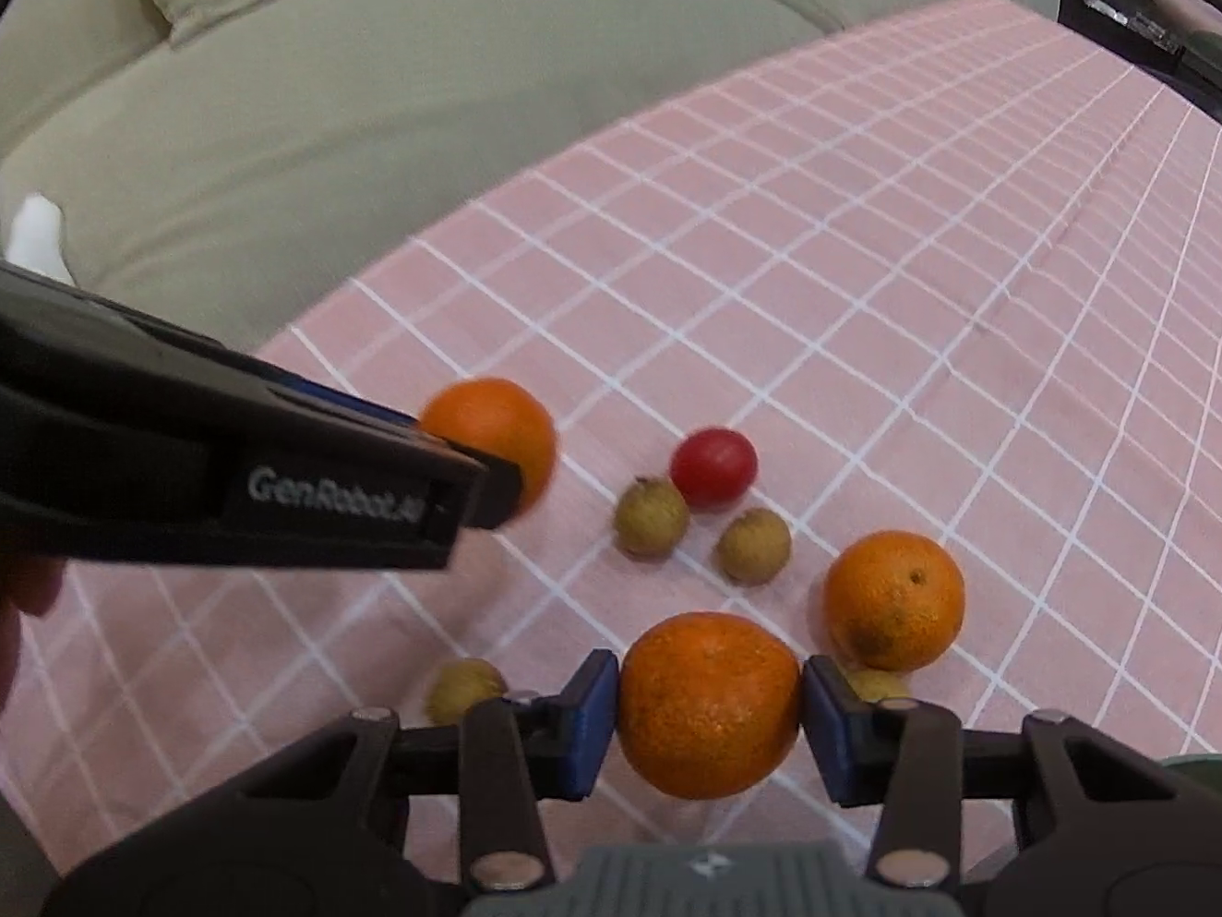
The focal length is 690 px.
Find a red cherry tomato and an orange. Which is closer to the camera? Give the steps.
Red cherry tomato: at (714, 465), depth ~ 23.9 cm
Orange: at (710, 686), depth ~ 12.4 cm
Comparison: 12.4 < 23.9
Closer to the camera: orange
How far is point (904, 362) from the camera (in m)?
0.301
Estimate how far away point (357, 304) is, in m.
0.286
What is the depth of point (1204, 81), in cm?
156.1
